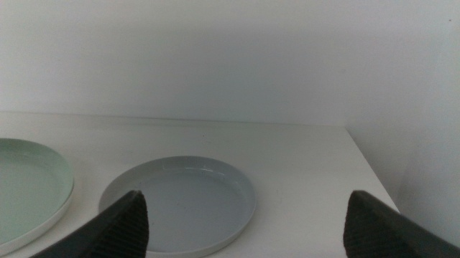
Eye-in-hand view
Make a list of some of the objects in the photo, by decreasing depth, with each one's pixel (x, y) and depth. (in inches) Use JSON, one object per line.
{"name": "light green round plate", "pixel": [37, 182], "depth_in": 17.3}
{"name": "gray round plate", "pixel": [197, 206], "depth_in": 15.8}

